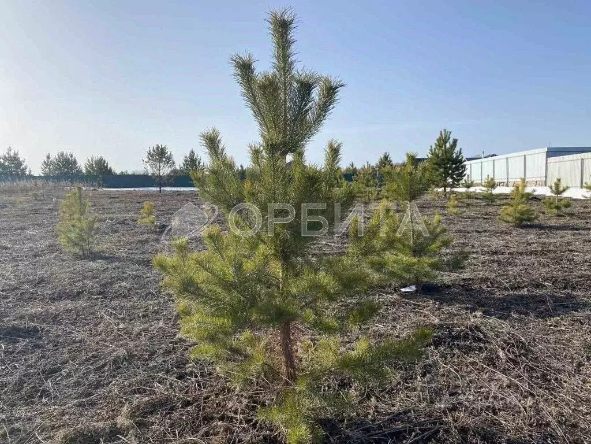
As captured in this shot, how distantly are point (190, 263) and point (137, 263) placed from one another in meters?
5.31

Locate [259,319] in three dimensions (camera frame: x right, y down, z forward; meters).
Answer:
(-0.20, 0.53, 2.02)

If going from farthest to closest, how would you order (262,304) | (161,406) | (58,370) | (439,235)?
(439,235)
(58,370)
(161,406)
(262,304)

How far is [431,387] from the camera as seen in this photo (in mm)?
2799

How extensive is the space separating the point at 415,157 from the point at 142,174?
46.4m

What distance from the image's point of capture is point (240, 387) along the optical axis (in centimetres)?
257

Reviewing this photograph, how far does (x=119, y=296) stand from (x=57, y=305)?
2.35ft

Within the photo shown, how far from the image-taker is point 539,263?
21.5ft

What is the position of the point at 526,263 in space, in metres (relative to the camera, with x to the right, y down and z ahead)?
(4.07, 0.74, 6.53)

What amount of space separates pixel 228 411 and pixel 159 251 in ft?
19.1

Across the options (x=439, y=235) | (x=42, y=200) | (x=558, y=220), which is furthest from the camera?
(x=42, y=200)

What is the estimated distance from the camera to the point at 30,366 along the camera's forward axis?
3191 mm

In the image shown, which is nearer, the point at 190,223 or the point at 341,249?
the point at 341,249

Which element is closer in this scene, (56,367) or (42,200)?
(56,367)

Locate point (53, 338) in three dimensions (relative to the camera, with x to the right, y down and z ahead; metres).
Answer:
(-2.43, 1.17, 3.72)

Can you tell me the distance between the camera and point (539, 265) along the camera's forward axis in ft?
21.1

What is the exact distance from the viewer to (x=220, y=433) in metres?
2.34

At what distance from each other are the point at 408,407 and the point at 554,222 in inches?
469

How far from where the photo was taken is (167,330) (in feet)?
12.8

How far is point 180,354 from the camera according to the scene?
11.0 ft

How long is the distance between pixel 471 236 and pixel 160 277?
24.9 ft

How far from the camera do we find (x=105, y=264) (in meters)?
6.80

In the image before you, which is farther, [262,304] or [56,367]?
[56,367]
